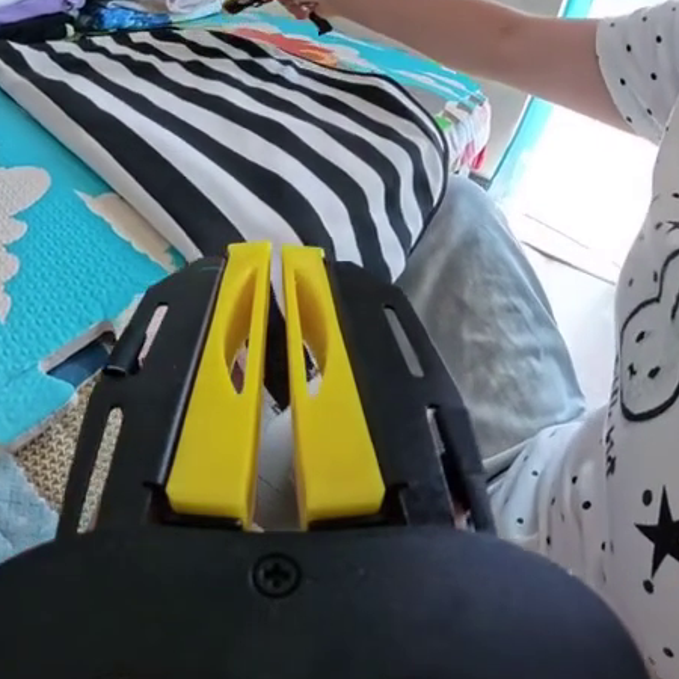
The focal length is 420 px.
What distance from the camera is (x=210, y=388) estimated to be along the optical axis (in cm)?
8.1

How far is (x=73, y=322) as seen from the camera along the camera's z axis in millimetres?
239

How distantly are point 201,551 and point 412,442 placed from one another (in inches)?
1.57

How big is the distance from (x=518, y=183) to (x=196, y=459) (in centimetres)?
241.1

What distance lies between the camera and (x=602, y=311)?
1.824 m

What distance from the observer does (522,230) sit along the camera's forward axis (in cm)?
211.6

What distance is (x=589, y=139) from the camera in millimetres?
1843

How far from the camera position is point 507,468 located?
48.0 centimetres

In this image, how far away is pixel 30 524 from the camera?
0.204m

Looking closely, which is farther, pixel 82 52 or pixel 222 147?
pixel 82 52

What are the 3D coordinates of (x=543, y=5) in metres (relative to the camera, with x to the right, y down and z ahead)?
(0.973, -1.388, 1.367)

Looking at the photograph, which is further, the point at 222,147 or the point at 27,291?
the point at 222,147

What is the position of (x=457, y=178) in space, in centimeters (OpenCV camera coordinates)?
(19.8, -25.1, 64.0)

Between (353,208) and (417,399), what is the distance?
339 millimetres

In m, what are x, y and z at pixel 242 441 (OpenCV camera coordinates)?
(-0.017, 0.019, 0.075)

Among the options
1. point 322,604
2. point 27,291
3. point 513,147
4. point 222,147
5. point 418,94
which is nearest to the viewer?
point 322,604

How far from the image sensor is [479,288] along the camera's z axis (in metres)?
0.559

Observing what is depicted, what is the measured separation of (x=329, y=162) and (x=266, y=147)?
0.226ft

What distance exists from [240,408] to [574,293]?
2130mm

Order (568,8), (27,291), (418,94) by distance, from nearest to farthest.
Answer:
1. (27,291)
2. (418,94)
3. (568,8)

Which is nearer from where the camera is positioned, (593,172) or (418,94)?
(418,94)

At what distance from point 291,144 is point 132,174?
0.178 meters

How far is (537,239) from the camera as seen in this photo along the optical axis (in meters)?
2.107
